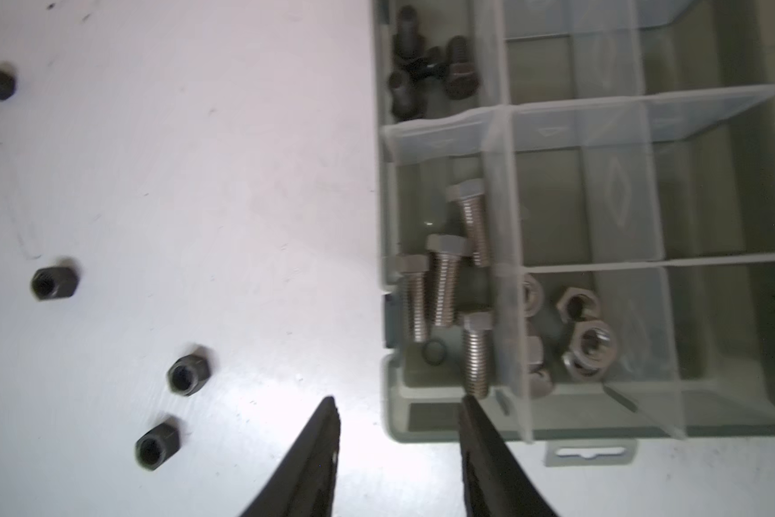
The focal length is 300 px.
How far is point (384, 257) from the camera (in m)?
0.15
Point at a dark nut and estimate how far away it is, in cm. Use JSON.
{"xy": [190, 371], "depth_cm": 19.6}
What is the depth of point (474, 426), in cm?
7.8
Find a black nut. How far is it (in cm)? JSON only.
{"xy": [157, 445], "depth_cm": 19.5}
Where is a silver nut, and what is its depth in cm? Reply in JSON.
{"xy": [577, 306], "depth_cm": 18.5}
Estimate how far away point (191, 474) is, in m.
0.20
